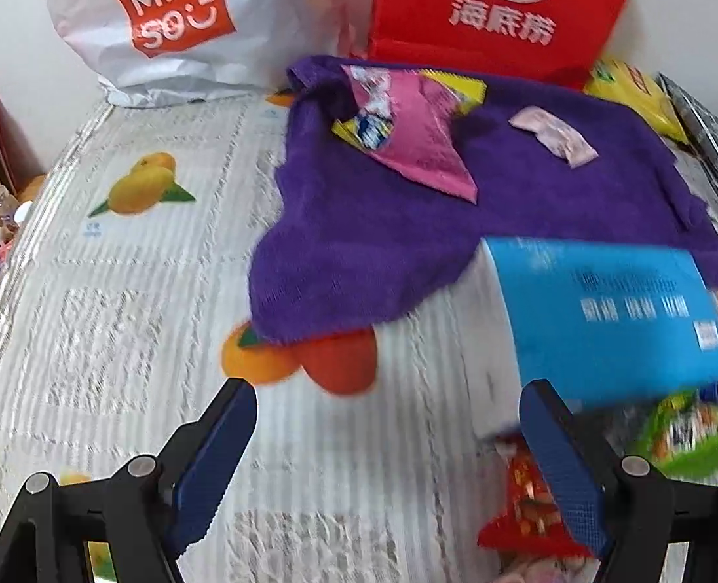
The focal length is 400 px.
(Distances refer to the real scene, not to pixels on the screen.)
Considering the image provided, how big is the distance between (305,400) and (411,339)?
2.56 inches

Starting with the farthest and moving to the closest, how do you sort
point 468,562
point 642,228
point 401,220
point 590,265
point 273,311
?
point 642,228
point 401,220
point 273,311
point 590,265
point 468,562

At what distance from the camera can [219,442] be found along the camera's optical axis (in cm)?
8.7

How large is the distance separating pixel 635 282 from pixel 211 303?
9.02 inches

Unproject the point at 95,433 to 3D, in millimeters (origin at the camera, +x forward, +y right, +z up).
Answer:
(172, -142, -76)

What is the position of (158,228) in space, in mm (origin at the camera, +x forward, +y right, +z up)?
(243, -134, 41)

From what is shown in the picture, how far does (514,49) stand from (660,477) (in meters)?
0.367

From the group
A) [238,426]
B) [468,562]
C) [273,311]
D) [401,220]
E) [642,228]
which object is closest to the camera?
[238,426]

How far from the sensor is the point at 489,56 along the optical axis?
31.3cm

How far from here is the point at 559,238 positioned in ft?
0.842

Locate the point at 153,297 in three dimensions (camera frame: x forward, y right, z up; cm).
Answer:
(21.7, -12.2, -0.4)

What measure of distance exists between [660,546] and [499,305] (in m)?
0.130

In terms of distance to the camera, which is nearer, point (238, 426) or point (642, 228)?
point (238, 426)

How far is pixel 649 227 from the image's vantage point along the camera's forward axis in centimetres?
26.9

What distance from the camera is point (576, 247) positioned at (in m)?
0.180

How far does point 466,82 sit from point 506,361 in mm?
204

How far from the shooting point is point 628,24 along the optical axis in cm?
34.5

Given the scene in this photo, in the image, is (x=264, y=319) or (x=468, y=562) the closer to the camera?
(x=468, y=562)

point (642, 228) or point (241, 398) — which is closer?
point (241, 398)

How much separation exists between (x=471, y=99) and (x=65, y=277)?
0.308 m

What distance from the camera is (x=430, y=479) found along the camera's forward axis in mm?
176

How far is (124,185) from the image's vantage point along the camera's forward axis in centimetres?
26.2

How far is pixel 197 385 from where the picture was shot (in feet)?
0.634
